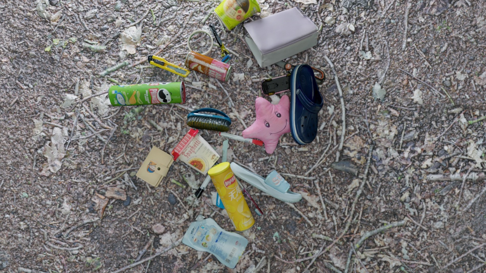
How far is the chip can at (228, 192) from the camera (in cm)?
106.3
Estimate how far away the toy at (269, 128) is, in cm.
109.9
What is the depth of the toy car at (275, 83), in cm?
112.9
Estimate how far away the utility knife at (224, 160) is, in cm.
112.6
